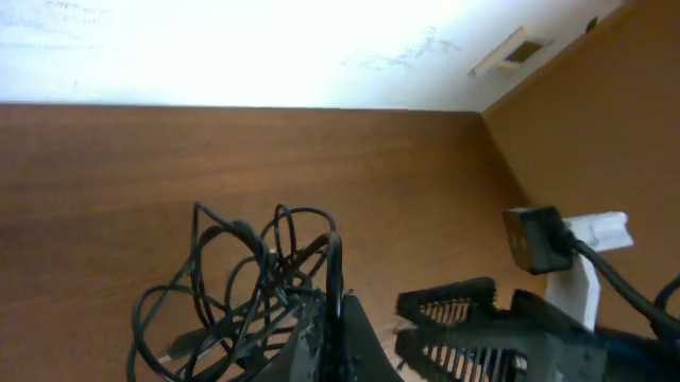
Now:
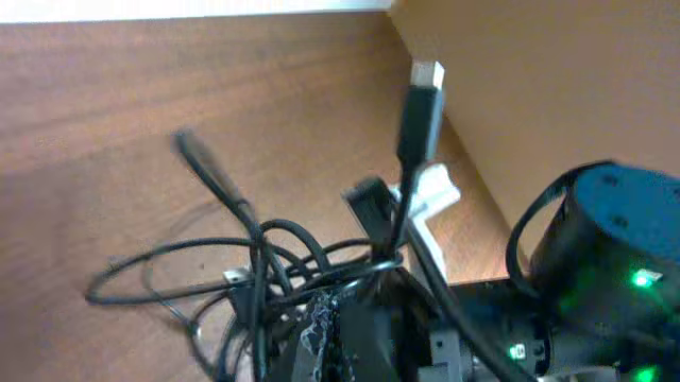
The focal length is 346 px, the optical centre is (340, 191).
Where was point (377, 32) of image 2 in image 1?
[468, 130]
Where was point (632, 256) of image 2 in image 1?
moved
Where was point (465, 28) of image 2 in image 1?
[556, 129]
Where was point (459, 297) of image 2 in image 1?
moved
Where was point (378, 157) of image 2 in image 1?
[458, 237]
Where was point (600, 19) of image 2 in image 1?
out of view
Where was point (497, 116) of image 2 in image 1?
hidden
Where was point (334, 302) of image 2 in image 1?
on the gripper
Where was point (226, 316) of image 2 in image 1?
hidden
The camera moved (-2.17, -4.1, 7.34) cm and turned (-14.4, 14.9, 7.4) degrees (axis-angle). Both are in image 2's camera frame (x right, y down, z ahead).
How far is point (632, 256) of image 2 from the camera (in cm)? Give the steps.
Match in image 1: it moved, so can't triangulate
Depth ~ 13.2 cm
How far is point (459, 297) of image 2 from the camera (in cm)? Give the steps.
Match in image 1: it moved, so can't triangulate
Depth ~ 19.4 cm
